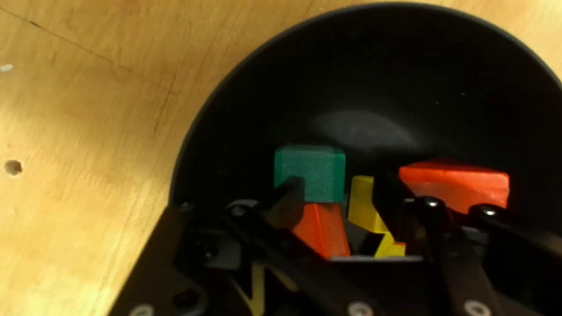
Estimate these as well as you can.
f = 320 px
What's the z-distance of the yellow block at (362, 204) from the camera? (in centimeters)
Depth: 18.1 centimeters.

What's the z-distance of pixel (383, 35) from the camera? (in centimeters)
Roughly 13.2 centimeters from the viewpoint.

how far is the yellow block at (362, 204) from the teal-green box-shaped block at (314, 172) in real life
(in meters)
Approximately 0.038 meters.

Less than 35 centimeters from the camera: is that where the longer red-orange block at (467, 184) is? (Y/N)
Y

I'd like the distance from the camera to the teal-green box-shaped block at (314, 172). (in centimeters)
Looks like 16.5 centimeters.

